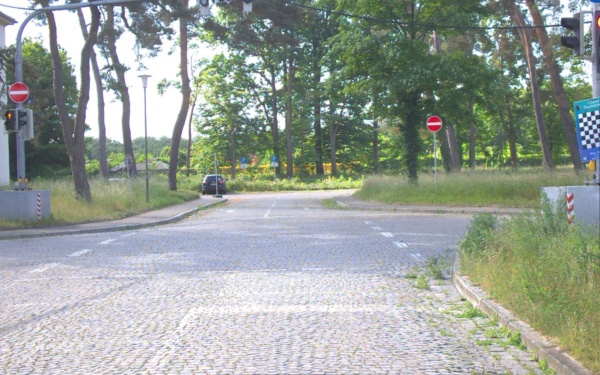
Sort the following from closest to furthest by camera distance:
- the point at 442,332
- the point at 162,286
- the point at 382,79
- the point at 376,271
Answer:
1. the point at 442,332
2. the point at 162,286
3. the point at 376,271
4. the point at 382,79

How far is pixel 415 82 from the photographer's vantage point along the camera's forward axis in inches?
1646

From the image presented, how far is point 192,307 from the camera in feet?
39.2

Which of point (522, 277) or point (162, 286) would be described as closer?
point (522, 277)

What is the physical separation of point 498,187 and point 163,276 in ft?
78.7

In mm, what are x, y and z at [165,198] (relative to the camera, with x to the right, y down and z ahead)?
(-5694, 638, 46104)

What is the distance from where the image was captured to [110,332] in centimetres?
1023

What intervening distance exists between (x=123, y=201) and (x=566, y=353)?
102ft

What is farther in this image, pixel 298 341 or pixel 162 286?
pixel 162 286

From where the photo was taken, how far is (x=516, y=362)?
8749 mm

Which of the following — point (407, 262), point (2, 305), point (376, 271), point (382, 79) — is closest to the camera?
point (2, 305)

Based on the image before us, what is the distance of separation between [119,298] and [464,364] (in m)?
5.78

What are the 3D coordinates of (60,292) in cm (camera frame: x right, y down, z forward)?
(-315, 144, 1423)

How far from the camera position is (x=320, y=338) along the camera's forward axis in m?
9.69

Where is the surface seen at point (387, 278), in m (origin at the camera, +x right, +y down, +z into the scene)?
(1.23, 1.30, 14.73)

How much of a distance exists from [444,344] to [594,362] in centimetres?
172

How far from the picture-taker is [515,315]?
1047cm

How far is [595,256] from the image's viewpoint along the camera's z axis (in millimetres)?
10809

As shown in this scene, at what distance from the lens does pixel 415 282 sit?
14257 millimetres

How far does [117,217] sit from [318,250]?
16241 mm

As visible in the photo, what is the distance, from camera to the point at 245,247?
20909 millimetres

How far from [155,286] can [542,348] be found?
22.1ft
